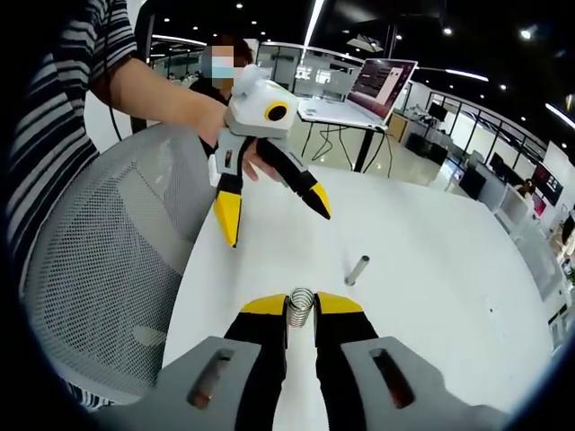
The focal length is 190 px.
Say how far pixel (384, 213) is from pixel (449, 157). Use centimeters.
around 573.0 cm

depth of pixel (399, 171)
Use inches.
around 114.5 in

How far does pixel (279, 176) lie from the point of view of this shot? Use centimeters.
around 26.6 cm

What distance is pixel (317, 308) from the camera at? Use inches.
around 3.7 in

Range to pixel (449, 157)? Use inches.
around 154.8 in

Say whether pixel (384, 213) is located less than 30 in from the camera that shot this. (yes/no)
yes

